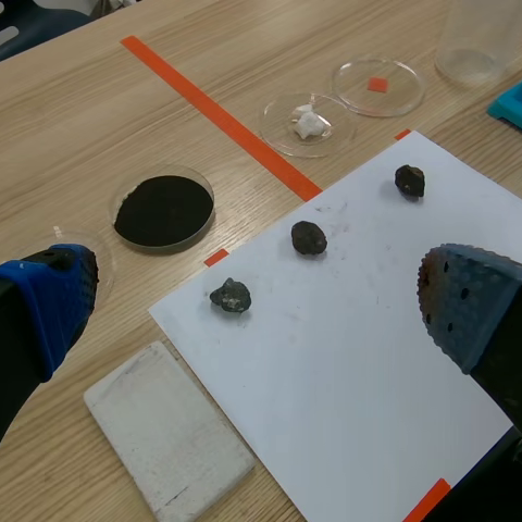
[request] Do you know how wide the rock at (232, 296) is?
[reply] 2.5 cm
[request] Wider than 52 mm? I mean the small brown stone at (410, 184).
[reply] no
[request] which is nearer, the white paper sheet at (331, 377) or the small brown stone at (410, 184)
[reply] the white paper sheet
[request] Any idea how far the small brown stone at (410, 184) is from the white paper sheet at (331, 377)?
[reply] 17.7 cm
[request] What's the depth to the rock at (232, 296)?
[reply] 30.0 cm
